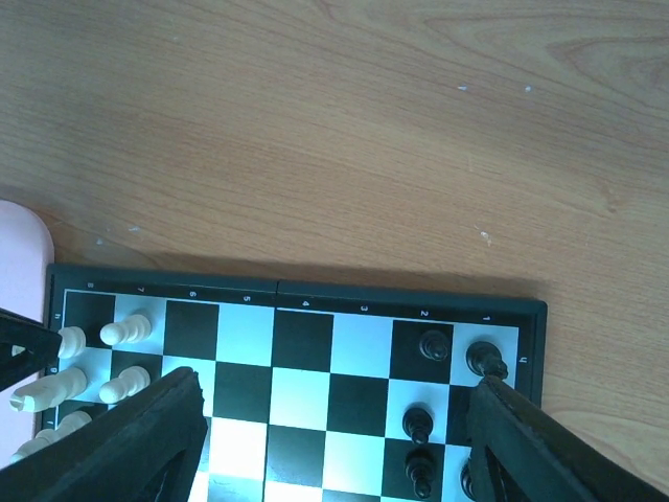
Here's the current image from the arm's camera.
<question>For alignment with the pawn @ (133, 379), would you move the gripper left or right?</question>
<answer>Left.</answer>
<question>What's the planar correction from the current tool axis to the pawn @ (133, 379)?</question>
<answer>11.3 cm left, 8.8 cm down.</answer>
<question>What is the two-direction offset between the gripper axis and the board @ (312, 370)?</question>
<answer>1.5 cm left, 8.3 cm down.</answer>
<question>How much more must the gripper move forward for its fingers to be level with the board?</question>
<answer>10.0 cm.</answer>
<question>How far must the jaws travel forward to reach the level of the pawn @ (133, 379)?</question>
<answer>9.7 cm.</answer>
